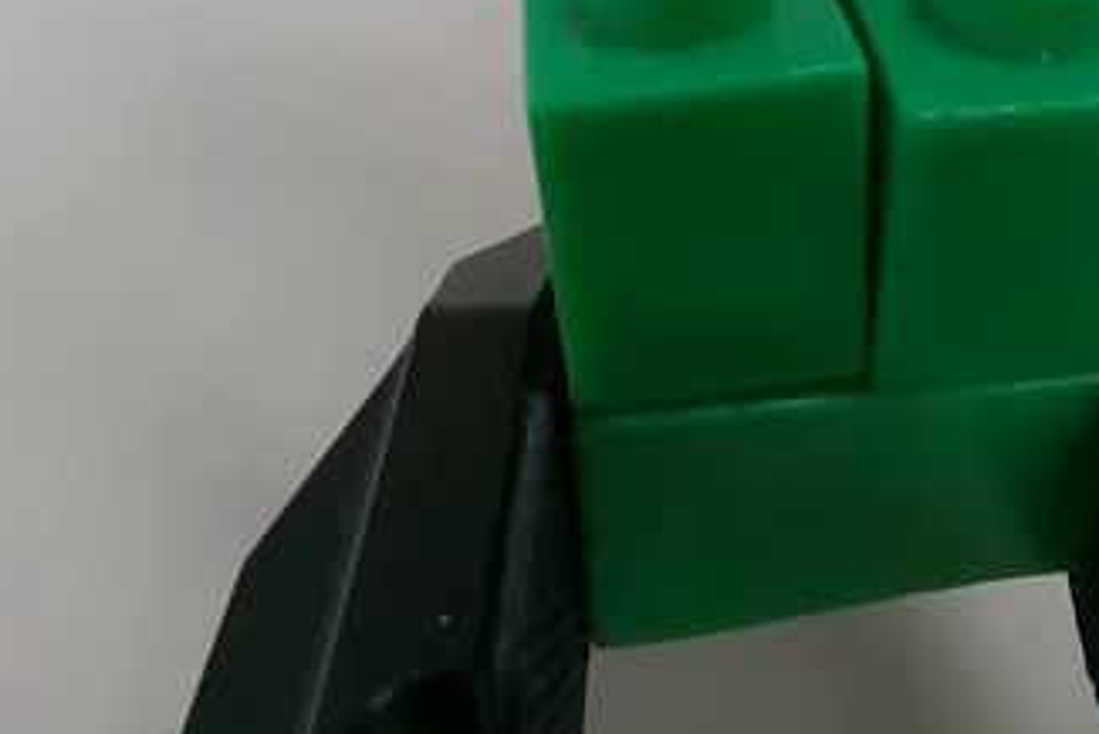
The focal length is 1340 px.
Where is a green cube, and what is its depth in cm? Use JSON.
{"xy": [694, 62], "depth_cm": 6.7}
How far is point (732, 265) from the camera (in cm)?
7.0
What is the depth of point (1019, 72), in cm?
6.8
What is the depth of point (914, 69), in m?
0.069
